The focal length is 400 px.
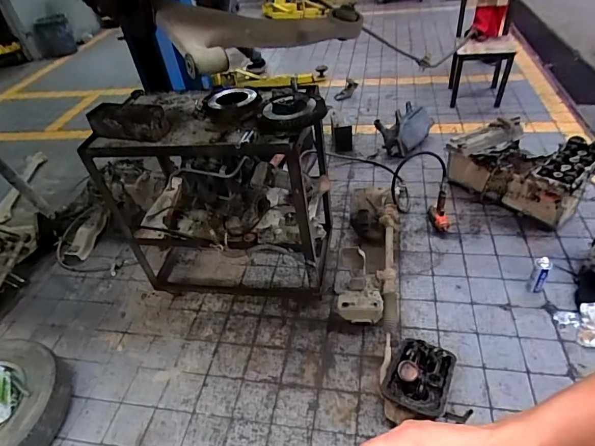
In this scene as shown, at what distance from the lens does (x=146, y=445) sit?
1.48 m

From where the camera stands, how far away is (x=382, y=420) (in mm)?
1431

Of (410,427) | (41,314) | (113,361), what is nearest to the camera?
(410,427)

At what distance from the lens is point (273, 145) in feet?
4.23

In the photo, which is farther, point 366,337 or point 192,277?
point 192,277

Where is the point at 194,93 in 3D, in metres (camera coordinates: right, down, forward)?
(-0.425, -0.534, 1.657)

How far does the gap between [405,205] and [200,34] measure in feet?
5.77

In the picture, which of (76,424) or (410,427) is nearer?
(410,427)

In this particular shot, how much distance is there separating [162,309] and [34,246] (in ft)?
3.51

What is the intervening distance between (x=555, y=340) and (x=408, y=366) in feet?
2.12

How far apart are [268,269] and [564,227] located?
1.51 m

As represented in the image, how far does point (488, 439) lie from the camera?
0.37 m

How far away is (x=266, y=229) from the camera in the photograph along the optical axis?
168.6 cm

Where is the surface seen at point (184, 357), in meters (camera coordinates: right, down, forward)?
(-0.487, 0.579, 1.729)

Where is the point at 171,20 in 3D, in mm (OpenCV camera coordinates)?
(-245, -395, 781)

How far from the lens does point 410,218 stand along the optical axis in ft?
7.30

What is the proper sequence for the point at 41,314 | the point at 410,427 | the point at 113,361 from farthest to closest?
the point at 41,314 > the point at 113,361 > the point at 410,427

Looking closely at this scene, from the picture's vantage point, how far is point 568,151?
1898mm

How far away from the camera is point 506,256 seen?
6.452ft

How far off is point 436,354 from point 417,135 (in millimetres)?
1706

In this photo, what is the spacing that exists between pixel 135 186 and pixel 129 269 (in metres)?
0.48

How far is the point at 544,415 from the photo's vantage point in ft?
1.21
